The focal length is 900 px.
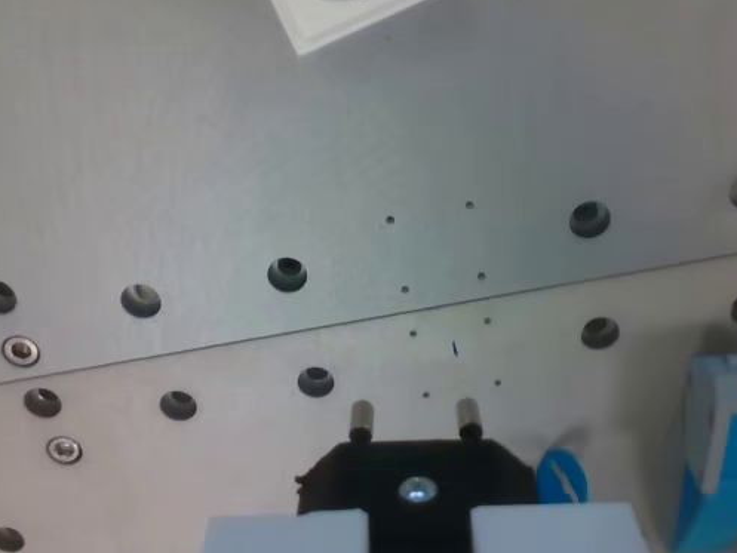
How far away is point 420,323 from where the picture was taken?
430 mm

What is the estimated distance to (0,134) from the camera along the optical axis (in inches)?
15.41

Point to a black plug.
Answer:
[418, 481]

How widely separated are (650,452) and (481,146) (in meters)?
0.193

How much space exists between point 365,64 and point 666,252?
0.163m

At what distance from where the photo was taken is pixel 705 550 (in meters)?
0.479

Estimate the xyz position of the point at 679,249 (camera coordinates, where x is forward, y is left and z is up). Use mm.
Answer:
(413, -143, 12)

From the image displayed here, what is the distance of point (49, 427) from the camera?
0.460 meters

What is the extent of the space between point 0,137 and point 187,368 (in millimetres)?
134

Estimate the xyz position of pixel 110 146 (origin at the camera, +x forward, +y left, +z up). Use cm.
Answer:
(39.3, 11.0, 5.6)

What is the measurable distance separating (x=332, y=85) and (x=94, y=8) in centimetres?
9.9

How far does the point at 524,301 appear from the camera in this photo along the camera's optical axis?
0.425 m

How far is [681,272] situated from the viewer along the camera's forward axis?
418mm

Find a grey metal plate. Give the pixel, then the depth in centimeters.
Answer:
(217, 147), 39.2 centimeters

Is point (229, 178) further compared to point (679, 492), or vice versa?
point (679, 492)

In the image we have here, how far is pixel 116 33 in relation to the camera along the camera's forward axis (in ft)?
1.220

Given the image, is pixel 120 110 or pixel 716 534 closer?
pixel 120 110

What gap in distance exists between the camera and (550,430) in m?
0.459
